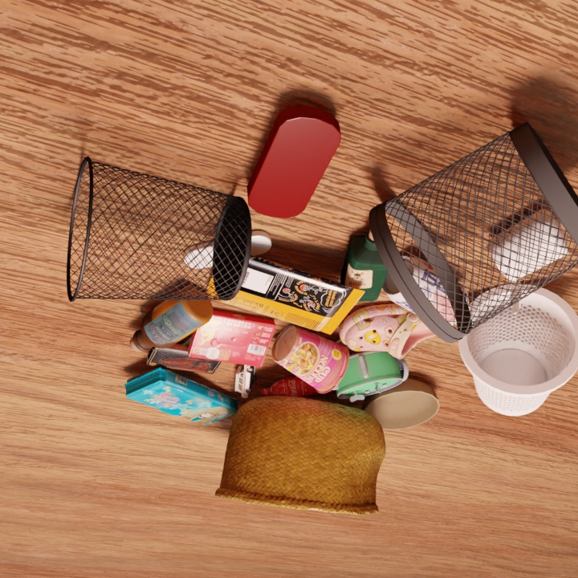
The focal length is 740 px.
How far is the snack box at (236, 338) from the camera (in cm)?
125.5
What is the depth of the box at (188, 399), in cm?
138.4
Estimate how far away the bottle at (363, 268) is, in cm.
111.4
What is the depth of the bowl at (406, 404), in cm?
146.0
